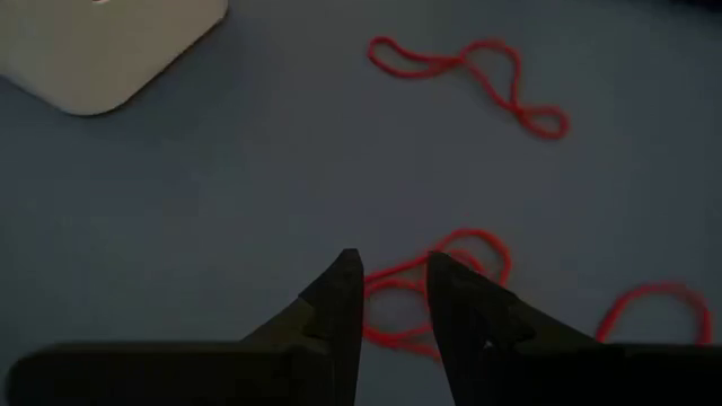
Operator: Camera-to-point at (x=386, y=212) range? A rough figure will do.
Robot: 18 centimetres
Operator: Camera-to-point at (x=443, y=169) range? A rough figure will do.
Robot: 19 centimetres
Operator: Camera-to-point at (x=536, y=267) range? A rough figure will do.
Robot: 17 centimetres
